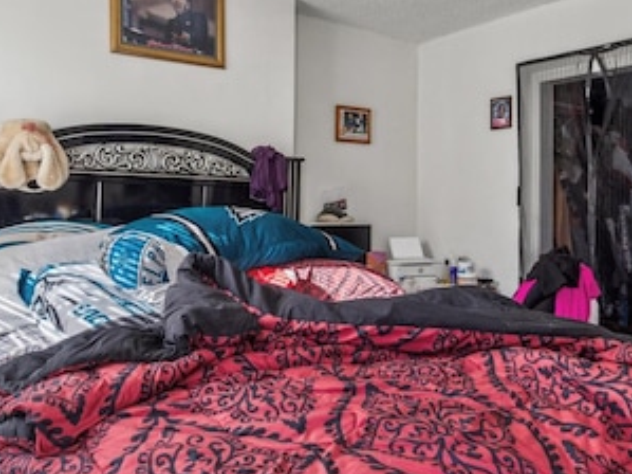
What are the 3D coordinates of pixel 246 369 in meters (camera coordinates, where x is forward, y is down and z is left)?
(1.35, 0.31, 0.17)

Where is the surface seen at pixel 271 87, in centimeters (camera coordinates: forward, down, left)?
(334, -92, 27)

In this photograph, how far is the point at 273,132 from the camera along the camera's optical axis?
3.37 m

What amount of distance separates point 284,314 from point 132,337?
0.38 meters

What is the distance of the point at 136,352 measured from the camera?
1.31 meters

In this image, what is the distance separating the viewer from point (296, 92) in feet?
12.3

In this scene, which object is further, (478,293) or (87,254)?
(87,254)

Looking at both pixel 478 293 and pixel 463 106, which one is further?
pixel 463 106

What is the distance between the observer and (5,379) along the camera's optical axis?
125cm

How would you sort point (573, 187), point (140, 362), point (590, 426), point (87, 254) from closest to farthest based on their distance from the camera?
point (590, 426)
point (140, 362)
point (87, 254)
point (573, 187)

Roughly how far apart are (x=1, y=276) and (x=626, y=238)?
3190 millimetres

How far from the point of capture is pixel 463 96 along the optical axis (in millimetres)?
4037

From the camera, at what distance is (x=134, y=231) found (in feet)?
7.65

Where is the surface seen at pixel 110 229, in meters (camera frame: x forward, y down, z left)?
(2.54, -0.04, 0.93)

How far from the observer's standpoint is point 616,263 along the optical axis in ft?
10.8

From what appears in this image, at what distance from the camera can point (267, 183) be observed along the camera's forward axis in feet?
10.4

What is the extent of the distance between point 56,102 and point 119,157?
1.27ft

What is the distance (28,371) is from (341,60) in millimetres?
3230

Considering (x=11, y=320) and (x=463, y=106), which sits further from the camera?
(x=463, y=106)

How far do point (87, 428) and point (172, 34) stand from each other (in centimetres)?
240

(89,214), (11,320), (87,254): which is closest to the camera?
(11,320)

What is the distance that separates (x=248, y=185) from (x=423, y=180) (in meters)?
1.70

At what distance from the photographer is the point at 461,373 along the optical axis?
4.54 ft
